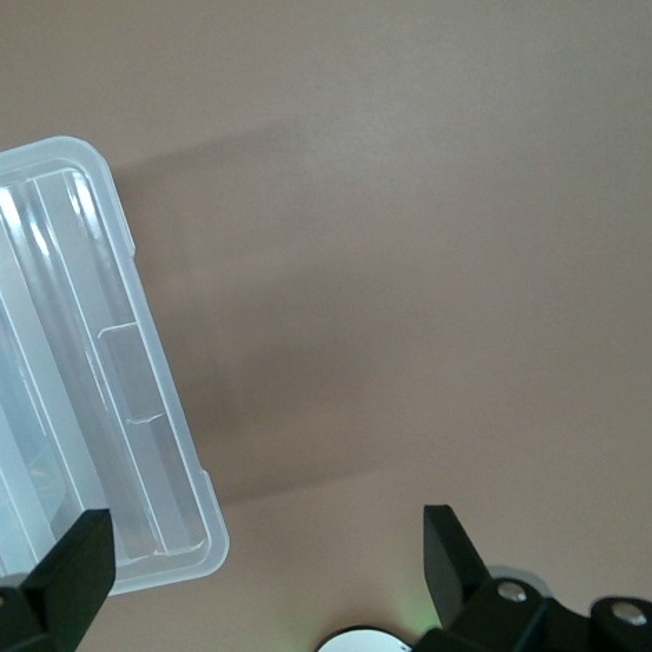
Would moving the gripper 500 millimetres in its pointing direction leave it still before the lid at (20, 409)? True or false? False
can u tell if the lid at (20, 409) is left or right of gripper Left
